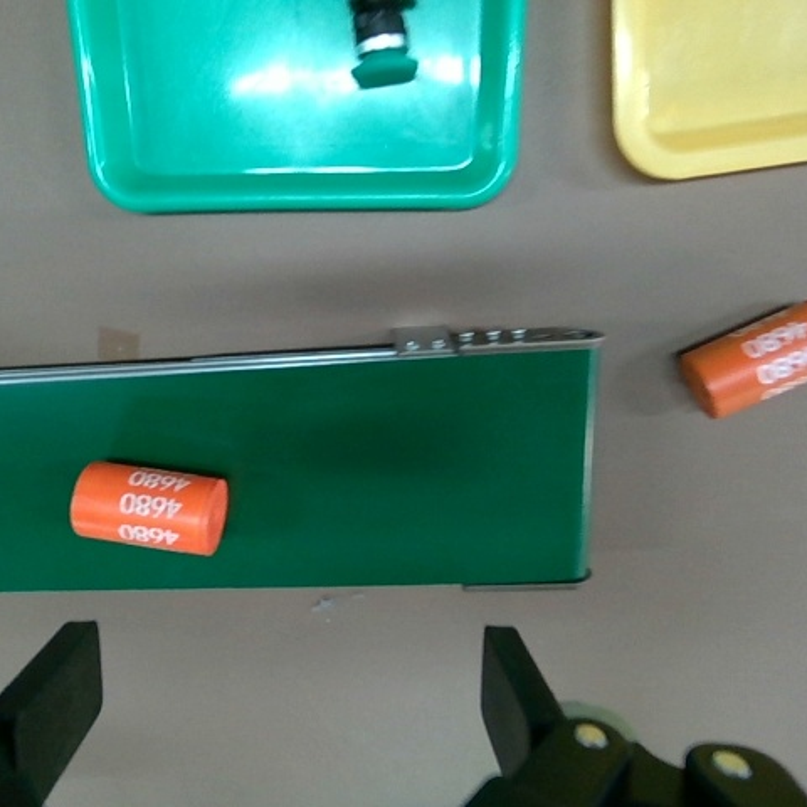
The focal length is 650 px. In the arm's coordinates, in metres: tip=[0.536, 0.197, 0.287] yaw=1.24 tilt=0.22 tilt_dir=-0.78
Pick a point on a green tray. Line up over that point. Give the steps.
Green tray: pixel (226, 105)
Where the gripper would land: (354, 392)
Offset right in the picture: about -0.081 m
Offset up in the picture: about 0.161 m
Picture right, in the arm's axes = (cos(yaw), sin(yaw)) = (cos(1.24), sin(1.24)) = (0.325, 0.946)
Picture up, in the arm's axes = (-sin(yaw), cos(yaw)) = (-0.946, 0.325)
Move = offset right * picture right + offset up * picture up = -0.081 * (0.325, 0.946) + 0.161 * (-0.946, 0.325) = (-0.179, -0.024) m
Target = tip + move = (0.536, 0.197) + (-0.179, -0.024) = (0.357, 0.173) m
Length of the move = sqrt((-0.179)^2 + (-0.024)^2) = 0.181 m
Lined up before the move (within 0.02 m)? 0.181 >= 0.02, so no
